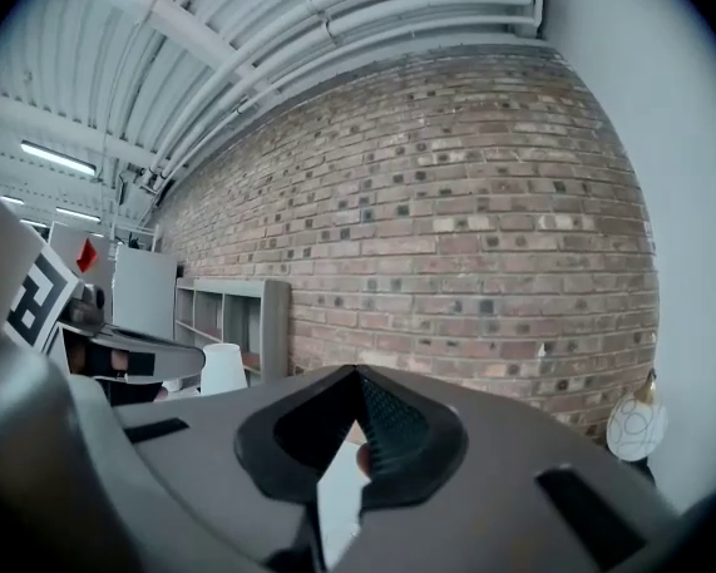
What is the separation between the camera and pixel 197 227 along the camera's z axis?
1143 mm

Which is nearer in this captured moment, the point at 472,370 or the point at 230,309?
the point at 472,370

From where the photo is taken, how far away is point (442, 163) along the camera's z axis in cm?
50.5

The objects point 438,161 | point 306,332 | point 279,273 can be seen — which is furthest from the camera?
point 279,273

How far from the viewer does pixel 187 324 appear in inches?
32.54

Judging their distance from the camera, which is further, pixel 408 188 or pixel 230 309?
pixel 230 309

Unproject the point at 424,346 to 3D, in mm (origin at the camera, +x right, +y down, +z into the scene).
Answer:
(188, 172, 513)

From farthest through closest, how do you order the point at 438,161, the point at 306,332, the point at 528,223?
the point at 306,332, the point at 438,161, the point at 528,223

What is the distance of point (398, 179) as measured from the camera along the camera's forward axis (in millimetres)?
562

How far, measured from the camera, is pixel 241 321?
752 mm

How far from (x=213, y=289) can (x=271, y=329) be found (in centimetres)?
36.9

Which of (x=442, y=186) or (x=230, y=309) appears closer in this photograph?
(x=442, y=186)

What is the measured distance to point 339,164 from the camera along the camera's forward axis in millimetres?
656

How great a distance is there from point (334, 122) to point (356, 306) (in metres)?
0.82

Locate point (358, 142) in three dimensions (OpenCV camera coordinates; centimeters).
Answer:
(0.2, -56.8, 62.8)

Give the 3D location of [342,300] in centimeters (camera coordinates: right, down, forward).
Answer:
(-4.9, 4.6, 62.1)

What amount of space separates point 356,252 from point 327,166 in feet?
1.32

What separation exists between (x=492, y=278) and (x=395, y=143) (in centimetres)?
55.6

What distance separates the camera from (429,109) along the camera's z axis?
51.7 centimetres

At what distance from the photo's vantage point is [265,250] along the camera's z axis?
2.584 feet

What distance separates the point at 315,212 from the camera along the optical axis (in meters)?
0.69

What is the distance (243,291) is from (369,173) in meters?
0.62

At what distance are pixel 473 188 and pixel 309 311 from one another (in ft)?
2.22
